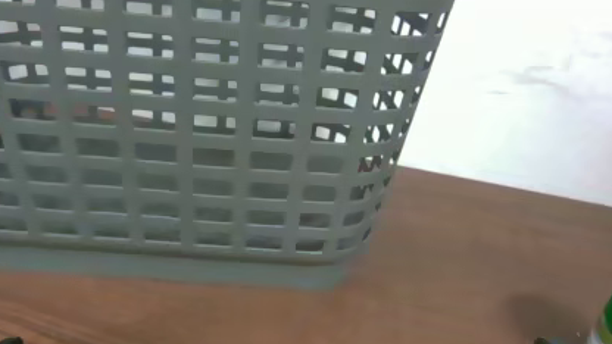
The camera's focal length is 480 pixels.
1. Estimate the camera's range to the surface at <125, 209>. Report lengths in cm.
33.4 centimetres
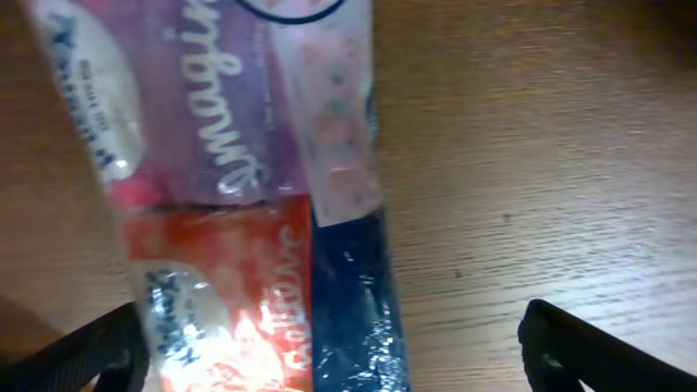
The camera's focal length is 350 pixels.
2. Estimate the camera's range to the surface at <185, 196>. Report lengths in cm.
7.8 centimetres
